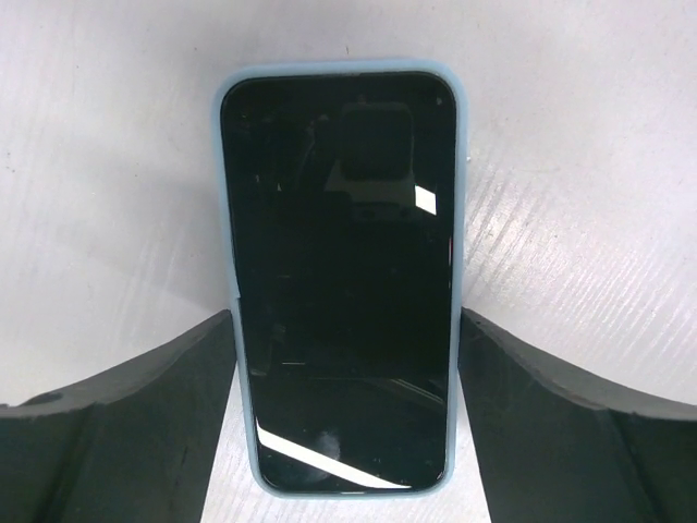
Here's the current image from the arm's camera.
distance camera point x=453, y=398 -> Approx. 14.9 centimetres.
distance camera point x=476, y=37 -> Approx. 12.6 centimetres.
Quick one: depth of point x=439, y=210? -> Approx. 13.2 centimetres.
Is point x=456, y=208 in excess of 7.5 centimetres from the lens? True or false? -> True.
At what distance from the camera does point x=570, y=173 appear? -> Approx. 13.7 centimetres.
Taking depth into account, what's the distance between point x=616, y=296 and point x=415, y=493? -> Approx. 10.3 centimetres.
